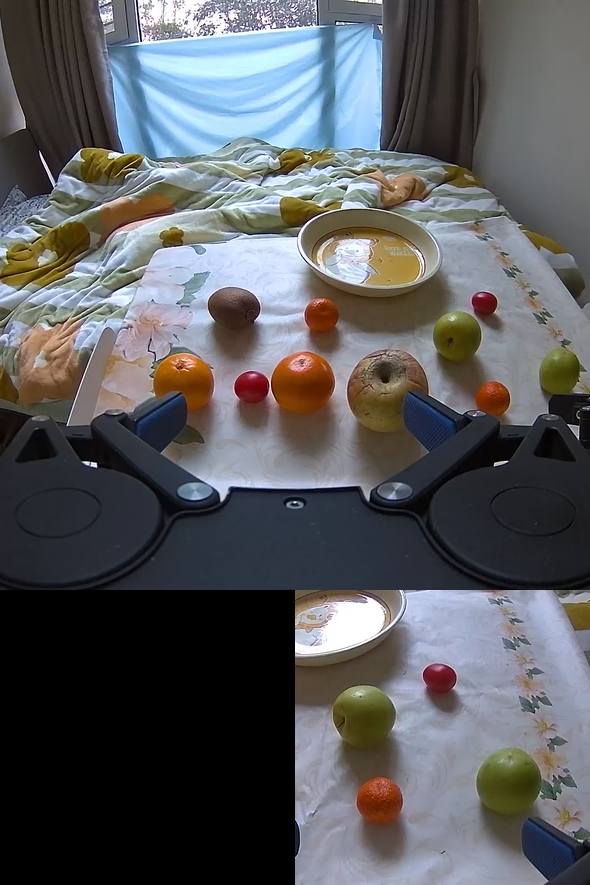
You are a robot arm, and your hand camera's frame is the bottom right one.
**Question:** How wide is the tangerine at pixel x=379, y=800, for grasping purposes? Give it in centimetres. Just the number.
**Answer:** 3.7

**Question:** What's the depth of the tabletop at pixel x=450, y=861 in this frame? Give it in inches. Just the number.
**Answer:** 10.0

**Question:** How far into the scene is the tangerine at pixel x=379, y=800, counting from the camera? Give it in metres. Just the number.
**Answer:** 0.258

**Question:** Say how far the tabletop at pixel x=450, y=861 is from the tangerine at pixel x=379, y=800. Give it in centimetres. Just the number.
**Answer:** 7.2

